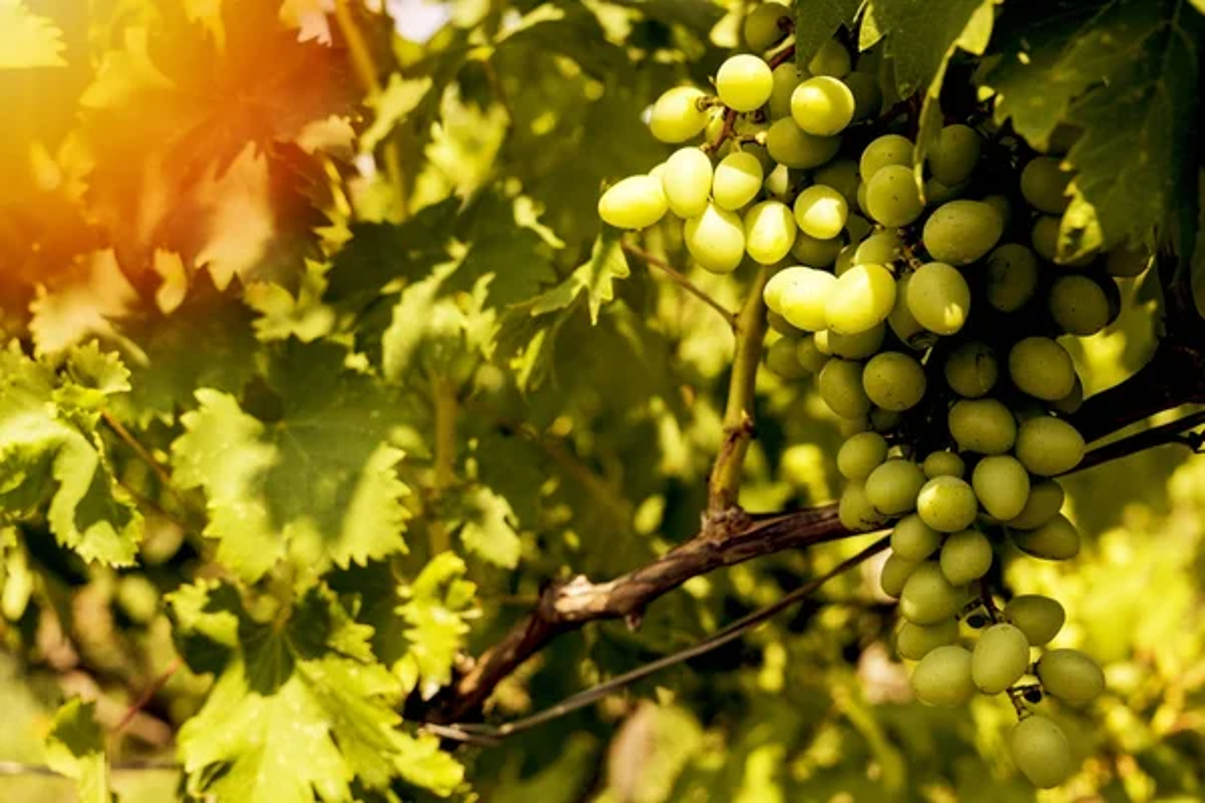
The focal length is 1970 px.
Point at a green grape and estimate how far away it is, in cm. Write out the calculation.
Position in the image: (962, 231)
Edges: (924, 243), (1003, 221)
Size in pixels = sqrt((1003 - 924)**2 + (243 - 221)**2) = 82 px
Physical size ~ 2.2 cm
Depth = focal length * physical size / size in pixels = 1970 * 2.2 / 82 = 52.9 cm
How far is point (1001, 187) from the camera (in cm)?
55.2
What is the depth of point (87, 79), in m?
0.70
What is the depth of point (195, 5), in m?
0.70
